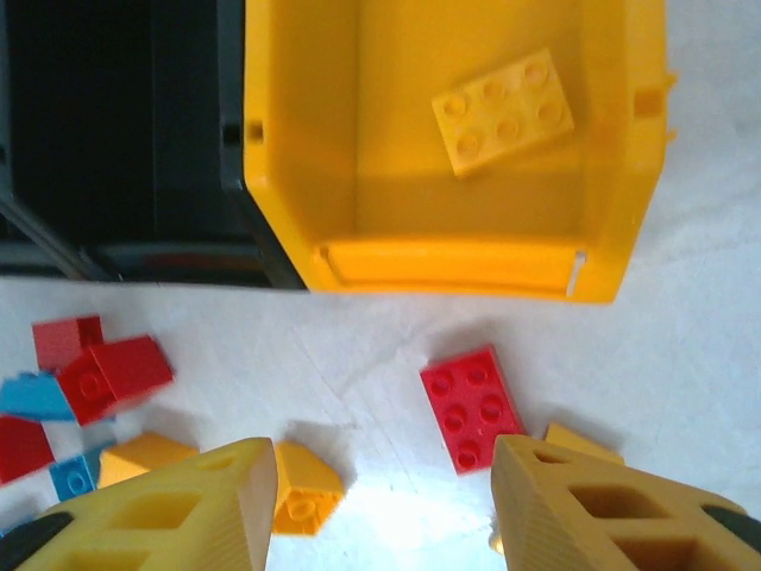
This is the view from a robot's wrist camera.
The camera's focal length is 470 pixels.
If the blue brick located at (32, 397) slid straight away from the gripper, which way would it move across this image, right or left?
left
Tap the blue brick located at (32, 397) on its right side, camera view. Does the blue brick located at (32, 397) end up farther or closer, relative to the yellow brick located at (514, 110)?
farther
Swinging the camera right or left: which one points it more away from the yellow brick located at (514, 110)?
left
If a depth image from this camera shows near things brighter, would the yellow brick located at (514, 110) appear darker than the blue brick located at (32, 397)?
no
